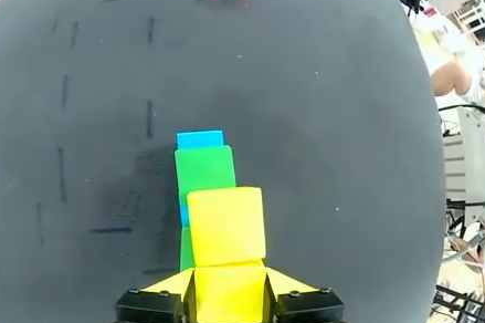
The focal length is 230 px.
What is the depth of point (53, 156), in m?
0.16
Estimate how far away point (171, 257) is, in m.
0.18
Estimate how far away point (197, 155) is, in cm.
12.0
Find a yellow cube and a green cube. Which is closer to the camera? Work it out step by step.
Yellow cube: pixel (225, 217), depth ≈ 9.3 cm
Green cube: pixel (207, 167), depth ≈ 12.1 cm
Depths: 9.3 < 12.1
Answer: yellow cube
